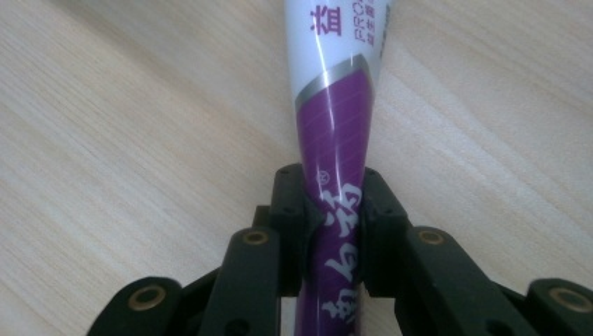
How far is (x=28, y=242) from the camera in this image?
131mm

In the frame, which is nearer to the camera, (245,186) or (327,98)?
(327,98)

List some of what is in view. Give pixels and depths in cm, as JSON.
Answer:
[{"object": "toothpaste tube", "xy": [337, 118], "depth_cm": 7.9}]

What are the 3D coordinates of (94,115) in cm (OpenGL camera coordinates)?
(-8.4, 2.2, -12.6)

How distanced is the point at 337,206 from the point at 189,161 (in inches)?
2.71

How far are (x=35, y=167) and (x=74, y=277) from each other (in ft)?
0.17

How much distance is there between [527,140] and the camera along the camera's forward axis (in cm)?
10.8

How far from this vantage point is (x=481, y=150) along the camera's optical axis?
0.11 m

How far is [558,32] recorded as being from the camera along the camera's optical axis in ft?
0.35

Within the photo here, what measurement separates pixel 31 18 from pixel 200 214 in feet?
0.36

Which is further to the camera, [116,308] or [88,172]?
[88,172]

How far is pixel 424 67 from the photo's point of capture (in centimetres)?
11.2

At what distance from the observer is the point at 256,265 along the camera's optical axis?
0.06 meters

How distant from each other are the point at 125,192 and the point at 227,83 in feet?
0.20

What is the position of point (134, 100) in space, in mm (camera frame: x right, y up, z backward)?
(-66, 28, -124)

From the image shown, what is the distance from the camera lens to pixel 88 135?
12.7 cm

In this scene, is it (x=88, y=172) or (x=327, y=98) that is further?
(x=88, y=172)

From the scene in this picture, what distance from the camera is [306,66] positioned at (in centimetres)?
7.8
